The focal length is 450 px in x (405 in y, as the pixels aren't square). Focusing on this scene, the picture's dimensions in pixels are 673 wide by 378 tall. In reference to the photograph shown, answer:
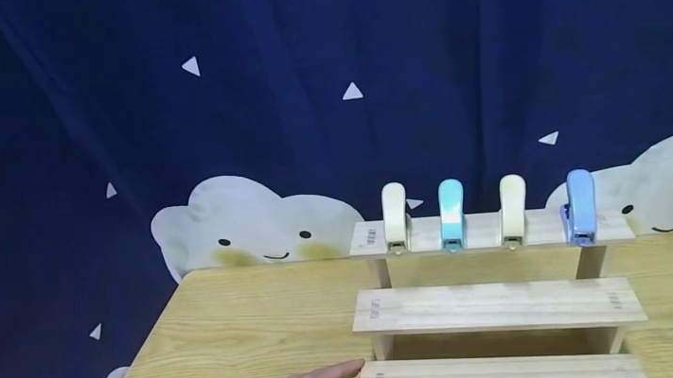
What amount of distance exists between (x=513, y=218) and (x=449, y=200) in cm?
6.8

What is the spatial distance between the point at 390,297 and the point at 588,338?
258 millimetres

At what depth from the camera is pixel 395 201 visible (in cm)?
47.6

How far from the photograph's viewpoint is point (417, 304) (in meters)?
0.47

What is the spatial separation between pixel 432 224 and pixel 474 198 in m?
0.15

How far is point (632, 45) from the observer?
0.48m

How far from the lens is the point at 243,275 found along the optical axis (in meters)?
0.76

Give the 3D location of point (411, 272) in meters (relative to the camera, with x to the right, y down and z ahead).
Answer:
(0.118, 0.145, 0.697)

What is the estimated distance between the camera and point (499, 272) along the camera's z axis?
636 millimetres

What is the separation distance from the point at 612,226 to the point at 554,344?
18.0 centimetres

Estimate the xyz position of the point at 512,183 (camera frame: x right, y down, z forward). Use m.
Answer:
(0.181, -0.007, 0.453)

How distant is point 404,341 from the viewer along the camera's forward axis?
1.831ft

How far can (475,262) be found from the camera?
0.67 metres

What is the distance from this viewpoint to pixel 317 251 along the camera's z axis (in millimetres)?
733

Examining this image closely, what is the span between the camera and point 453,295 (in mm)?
466

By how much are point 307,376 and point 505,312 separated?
0.697 ft

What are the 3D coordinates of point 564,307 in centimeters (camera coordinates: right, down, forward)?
(23.3, 13.3, 42.8)

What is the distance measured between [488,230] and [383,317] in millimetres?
155
